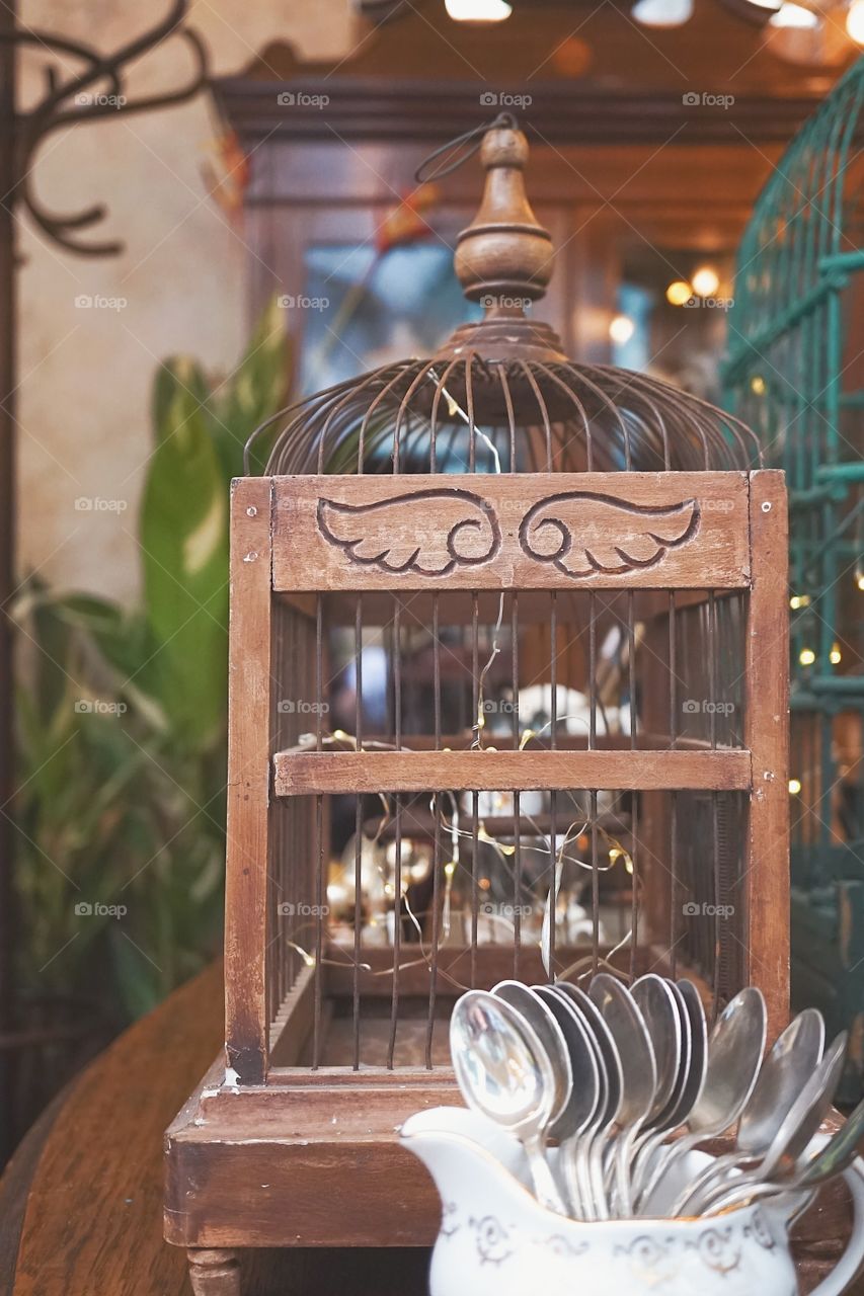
Question: Range to the silver spoon at (x=633, y=1073)? Answer in cm. Leave out the unit.
Answer: 63.5

